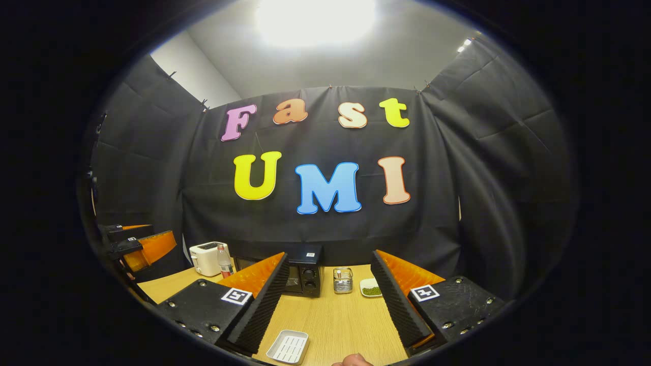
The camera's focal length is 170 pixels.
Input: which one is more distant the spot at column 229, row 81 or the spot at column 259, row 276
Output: spot at column 229, row 81
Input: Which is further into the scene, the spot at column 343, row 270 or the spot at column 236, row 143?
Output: spot at column 236, row 143
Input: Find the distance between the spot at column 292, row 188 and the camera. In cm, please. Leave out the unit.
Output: 85.7
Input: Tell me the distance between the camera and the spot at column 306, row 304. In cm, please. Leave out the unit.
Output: 41.5
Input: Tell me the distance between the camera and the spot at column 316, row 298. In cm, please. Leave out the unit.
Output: 45.8
